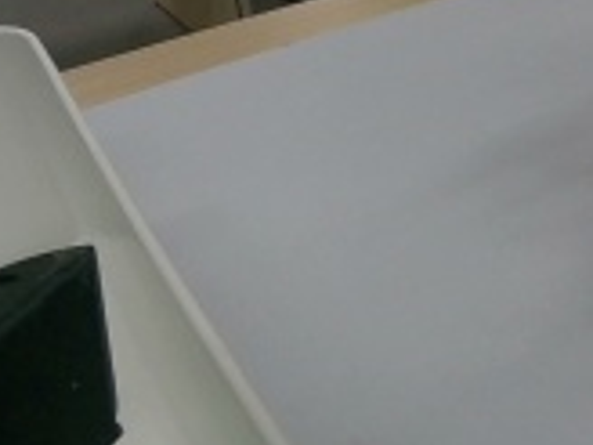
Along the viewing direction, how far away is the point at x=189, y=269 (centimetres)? ~32.9 cm
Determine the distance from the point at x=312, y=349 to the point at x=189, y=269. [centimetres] ~7.0 cm
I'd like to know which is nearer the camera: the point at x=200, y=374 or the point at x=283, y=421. the point at x=200, y=374
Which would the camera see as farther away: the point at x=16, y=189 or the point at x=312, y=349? the point at x=16, y=189
